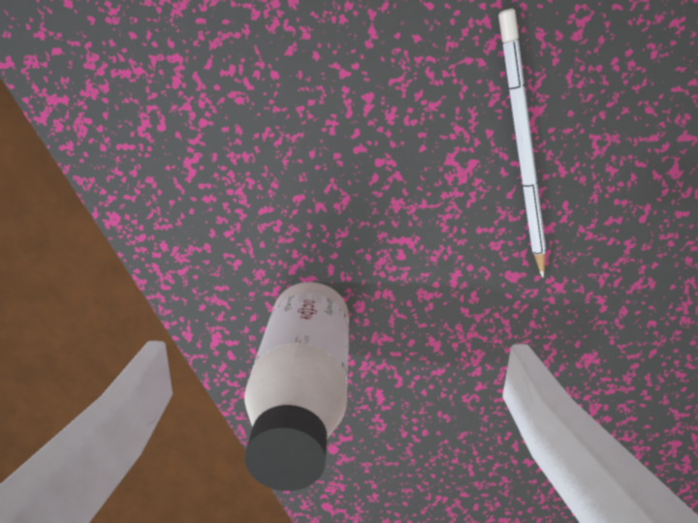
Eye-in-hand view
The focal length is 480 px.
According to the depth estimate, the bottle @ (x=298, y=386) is nineteen centimetres from the camera.
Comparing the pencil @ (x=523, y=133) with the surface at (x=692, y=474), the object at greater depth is the surface at (x=692, y=474).
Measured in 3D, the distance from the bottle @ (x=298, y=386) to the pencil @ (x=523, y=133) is sixteen centimetres.
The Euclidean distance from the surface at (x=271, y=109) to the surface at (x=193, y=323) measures thirteen centimetres.
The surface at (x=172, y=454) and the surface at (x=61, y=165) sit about one hundred centimetres from each other.
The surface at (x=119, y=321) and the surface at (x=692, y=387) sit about ninety-five centimetres from each other.
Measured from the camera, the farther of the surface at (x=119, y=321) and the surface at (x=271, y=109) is the surface at (x=119, y=321).
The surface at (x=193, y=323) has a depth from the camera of twenty-nine centimetres.
